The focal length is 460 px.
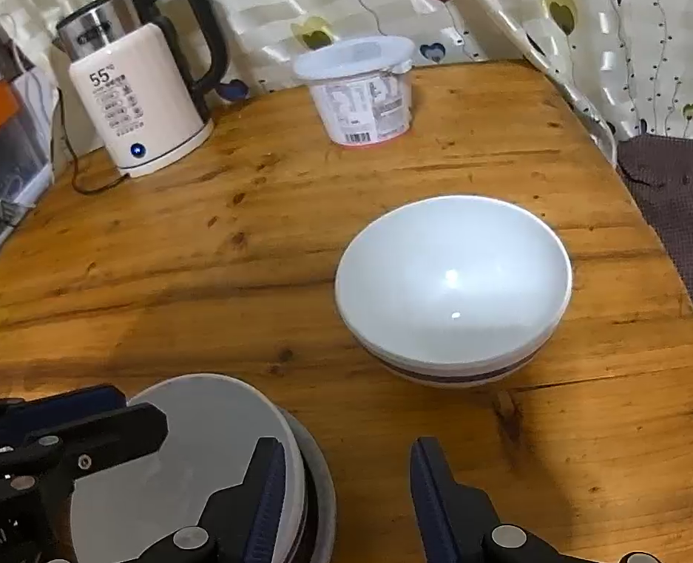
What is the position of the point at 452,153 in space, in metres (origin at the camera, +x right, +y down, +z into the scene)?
(0.096, -0.118, 0.397)

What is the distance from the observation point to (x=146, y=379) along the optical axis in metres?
0.287

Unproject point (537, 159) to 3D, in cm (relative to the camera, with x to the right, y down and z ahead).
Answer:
(16.6, -11.0, 36.5)

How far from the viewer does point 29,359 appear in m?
0.338

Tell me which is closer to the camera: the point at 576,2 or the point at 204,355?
the point at 204,355

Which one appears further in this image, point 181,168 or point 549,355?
point 181,168

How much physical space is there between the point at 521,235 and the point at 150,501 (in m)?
0.215

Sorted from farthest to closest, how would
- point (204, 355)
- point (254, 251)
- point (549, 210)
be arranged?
point (254, 251), point (549, 210), point (204, 355)

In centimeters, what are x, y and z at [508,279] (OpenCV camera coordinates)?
(8.6, -0.2, 23.1)

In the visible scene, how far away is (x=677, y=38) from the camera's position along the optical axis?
52.0 centimetres

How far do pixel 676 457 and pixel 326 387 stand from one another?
0.641ft

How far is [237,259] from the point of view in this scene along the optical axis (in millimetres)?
354

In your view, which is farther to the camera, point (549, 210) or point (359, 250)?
point (549, 210)

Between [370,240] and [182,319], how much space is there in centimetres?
16.3

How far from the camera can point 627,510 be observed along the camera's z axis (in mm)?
161

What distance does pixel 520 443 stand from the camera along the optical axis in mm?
200

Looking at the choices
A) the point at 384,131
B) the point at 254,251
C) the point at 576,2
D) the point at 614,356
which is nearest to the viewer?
the point at 614,356

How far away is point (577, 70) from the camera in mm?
570

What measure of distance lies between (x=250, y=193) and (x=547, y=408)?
32.4 cm

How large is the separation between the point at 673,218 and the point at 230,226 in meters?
0.589

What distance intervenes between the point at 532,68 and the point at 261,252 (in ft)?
1.465

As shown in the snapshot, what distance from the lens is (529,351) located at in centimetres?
17.2

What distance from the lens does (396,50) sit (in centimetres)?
38.1
